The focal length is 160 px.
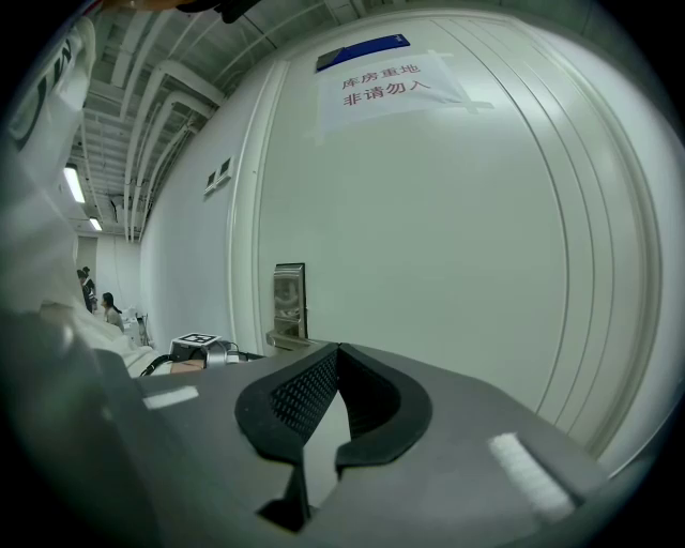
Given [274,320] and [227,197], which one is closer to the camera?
[274,320]

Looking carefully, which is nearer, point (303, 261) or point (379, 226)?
point (379, 226)

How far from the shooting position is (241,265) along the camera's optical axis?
34.3 centimetres

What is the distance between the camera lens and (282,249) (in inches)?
11.98

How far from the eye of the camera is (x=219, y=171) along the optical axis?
0.44 metres

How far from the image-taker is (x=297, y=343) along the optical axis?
0.747 ft

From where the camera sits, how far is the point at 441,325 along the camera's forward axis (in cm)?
19.3

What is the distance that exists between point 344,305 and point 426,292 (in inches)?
4.86

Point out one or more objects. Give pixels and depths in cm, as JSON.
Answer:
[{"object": "lock plate", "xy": [288, 301], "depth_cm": 28.6}]

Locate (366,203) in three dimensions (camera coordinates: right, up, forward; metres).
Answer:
(0.039, 0.101, 0.236)

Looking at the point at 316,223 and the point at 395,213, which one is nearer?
the point at 395,213

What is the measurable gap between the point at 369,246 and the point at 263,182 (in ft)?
0.98

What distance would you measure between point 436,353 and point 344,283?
0.17 meters

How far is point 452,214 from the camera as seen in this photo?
0.19m

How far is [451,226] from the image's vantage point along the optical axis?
0.620ft

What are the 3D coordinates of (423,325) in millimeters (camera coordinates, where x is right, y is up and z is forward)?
(113, -78, 203)

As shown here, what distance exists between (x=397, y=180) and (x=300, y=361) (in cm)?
25.3

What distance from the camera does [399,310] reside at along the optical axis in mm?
217
